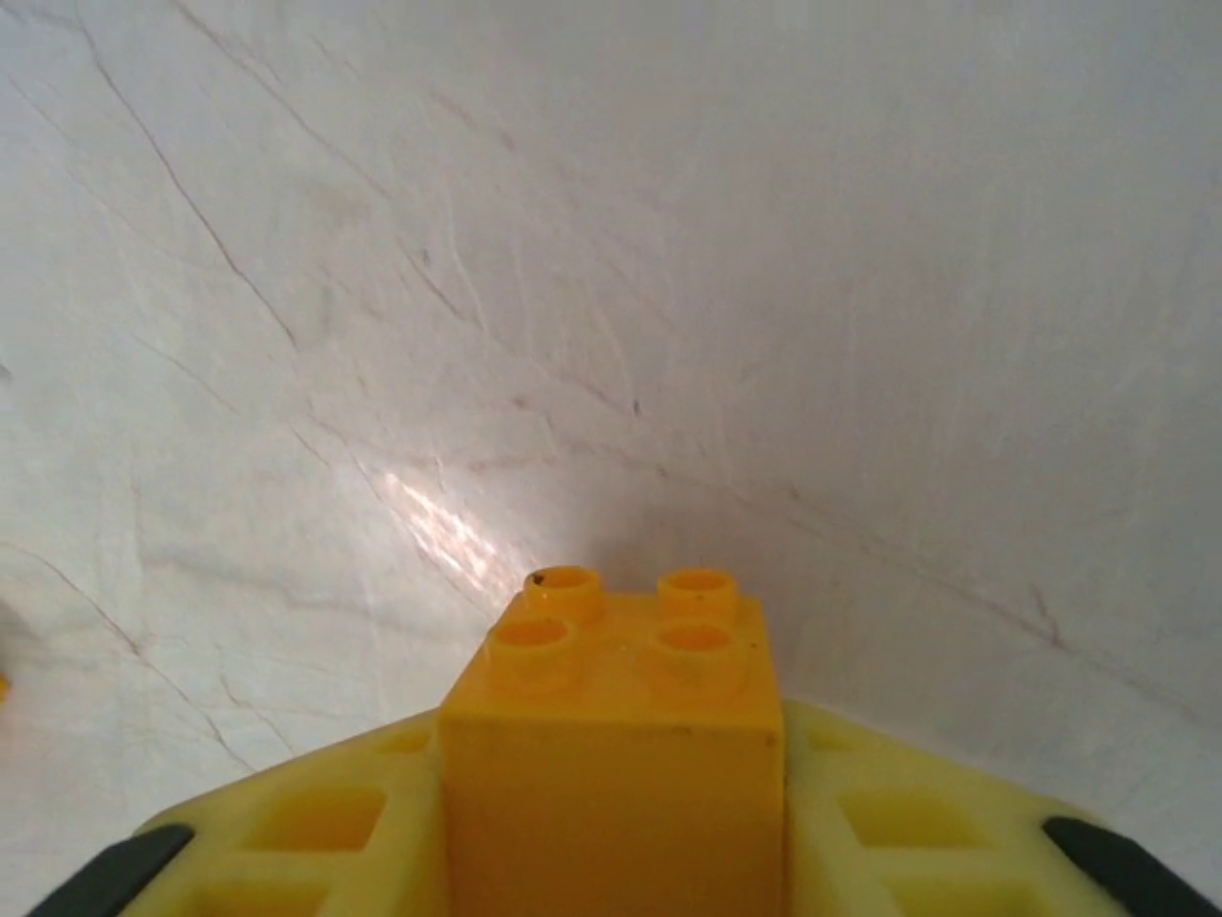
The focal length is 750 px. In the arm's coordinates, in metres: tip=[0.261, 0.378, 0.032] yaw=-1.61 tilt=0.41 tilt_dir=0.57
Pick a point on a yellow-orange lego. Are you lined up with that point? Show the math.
Yellow-orange lego: pixel (621, 736)
Where the gripper would land: (614, 744)
Error right in the picture ≈ 0.005 m
Error up in the picture ≈ 0.013 m
Picture right, in the arm's axes = (cos(yaw), sin(yaw)) = (cos(-1.61), sin(-1.61)) = (-0.039, -0.999)
Picture up, in the arm's axes = (-sin(yaw), cos(yaw)) = (0.999, -0.039)
Move = error right × picture right + error up × picture up = 0.005 × (-0.039, -0.999) + 0.013 × (0.999, -0.039) = (0.013, -0.006) m
New position = tip + move = (0.261, 0.378) + (0.013, -0.006) = (0.274, 0.372) m
Distance to move = √(0.013² + (-0.006)²) = 0.014 m
Lined up (within 0.02 m)? 0.014 < 0.02, so yes
